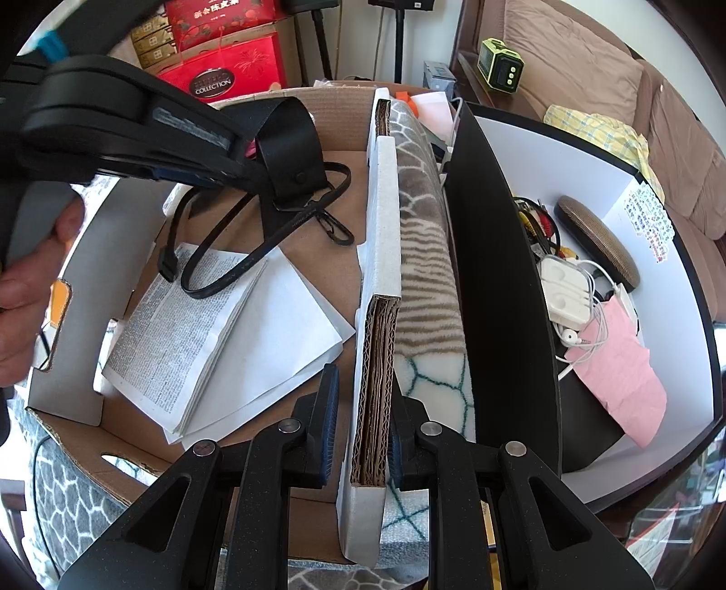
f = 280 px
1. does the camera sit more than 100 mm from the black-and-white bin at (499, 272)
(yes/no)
Yes.
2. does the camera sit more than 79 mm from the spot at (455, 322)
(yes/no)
Yes.
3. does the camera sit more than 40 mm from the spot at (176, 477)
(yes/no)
Yes.
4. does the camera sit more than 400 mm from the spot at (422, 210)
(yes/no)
No.
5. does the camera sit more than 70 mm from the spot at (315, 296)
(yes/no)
Yes.
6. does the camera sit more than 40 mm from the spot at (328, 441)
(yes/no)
Yes.
